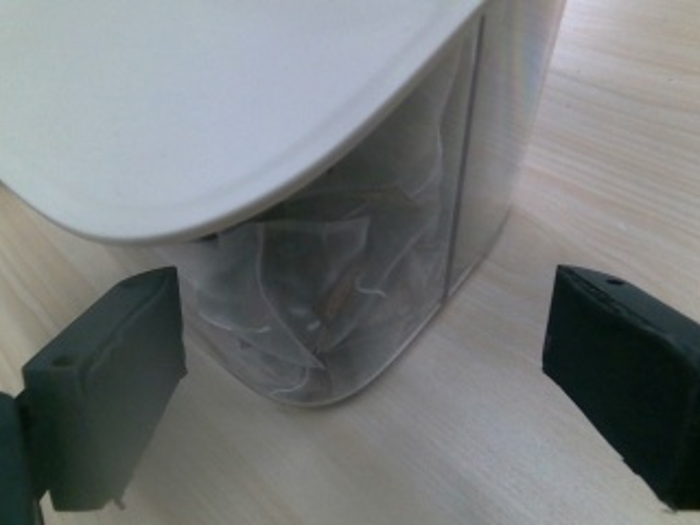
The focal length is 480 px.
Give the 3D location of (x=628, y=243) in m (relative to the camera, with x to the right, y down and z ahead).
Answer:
(0.116, -0.008, 0.205)

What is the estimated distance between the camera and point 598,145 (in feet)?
0.800

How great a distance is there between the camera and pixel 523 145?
0.183m

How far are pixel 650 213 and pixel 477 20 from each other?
0.510 ft

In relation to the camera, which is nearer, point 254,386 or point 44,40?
point 44,40

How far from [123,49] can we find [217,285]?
6.8 centimetres

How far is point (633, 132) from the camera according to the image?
24.7cm

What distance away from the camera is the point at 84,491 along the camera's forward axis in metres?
0.065

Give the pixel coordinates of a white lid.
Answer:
(189, 99)

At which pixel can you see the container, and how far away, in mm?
(375, 219), 115 mm

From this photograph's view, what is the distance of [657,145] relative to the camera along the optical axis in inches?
9.41

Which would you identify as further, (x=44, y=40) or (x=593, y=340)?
(x=44, y=40)

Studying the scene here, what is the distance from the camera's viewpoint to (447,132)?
116mm

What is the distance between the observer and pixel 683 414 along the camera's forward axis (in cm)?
7.0

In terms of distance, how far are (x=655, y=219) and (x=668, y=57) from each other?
0.437 ft

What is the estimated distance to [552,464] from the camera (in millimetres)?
154

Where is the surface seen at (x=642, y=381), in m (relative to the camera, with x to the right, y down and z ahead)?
(0.046, 0.019, 0.077)

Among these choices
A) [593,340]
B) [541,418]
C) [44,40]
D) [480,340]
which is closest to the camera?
[593,340]

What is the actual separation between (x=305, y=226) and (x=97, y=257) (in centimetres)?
17.6
